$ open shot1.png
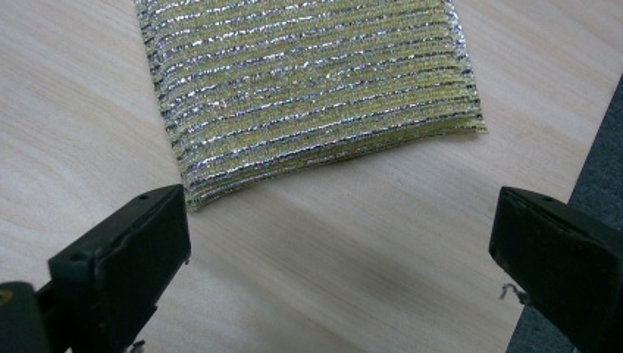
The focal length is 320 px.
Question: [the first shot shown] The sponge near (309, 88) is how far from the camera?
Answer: Approximately 13.3 cm.

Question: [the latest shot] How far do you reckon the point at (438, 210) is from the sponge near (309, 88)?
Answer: Approximately 7.3 cm.

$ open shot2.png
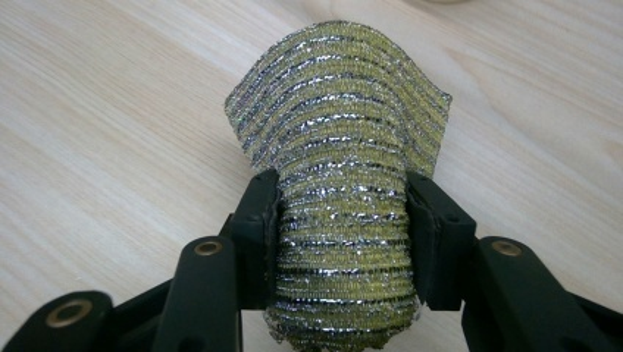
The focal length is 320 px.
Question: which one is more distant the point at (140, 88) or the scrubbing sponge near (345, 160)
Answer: The point at (140, 88).

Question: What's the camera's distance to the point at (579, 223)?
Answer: Approximately 14.2 cm.

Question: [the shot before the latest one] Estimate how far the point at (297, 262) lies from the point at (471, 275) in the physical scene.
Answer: Approximately 7.0 cm.

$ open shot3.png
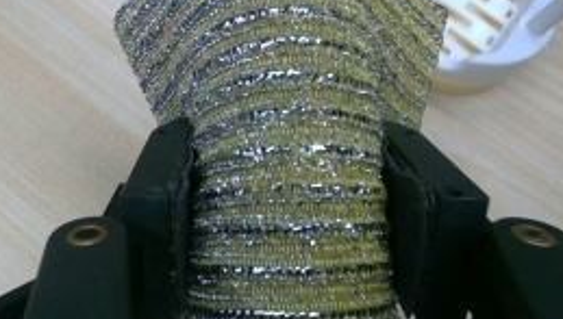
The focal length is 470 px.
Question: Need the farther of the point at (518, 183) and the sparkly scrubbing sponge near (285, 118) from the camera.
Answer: The point at (518, 183).

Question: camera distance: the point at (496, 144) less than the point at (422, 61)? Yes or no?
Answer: No.

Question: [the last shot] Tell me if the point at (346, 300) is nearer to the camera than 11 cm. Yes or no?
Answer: Yes.

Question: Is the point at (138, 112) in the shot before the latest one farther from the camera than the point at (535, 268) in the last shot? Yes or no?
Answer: Yes.

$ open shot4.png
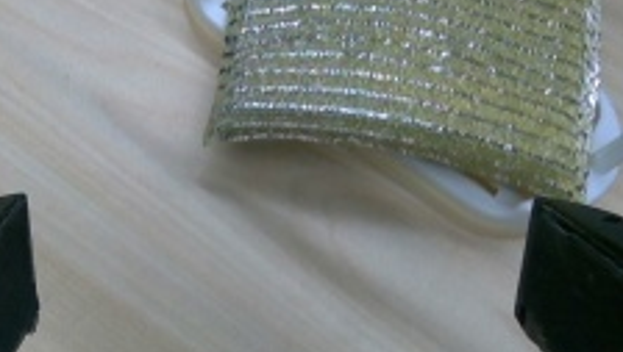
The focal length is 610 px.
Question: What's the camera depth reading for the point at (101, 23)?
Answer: Approximately 22.2 cm.

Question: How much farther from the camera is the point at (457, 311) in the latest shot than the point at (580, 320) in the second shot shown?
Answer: 16.0 cm.

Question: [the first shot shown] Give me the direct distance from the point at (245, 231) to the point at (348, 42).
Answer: Approximately 9.1 cm.

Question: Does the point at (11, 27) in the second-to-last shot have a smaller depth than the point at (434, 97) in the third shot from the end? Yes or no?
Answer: No.

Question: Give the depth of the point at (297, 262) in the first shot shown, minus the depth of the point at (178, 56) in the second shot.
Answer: -3.6 cm.

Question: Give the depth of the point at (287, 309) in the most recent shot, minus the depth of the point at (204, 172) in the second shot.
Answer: 4.7 cm.

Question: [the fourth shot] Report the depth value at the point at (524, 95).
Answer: Approximately 19.4 cm.

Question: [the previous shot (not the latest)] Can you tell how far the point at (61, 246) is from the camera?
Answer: Approximately 6.5 cm.

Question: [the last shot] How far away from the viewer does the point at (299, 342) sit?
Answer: Approximately 19.3 cm.

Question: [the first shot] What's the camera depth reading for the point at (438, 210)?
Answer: Approximately 13.1 cm.

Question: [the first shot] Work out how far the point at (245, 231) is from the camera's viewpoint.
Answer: Approximately 12.8 cm.

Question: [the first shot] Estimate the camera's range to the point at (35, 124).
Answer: Approximately 13.2 cm.

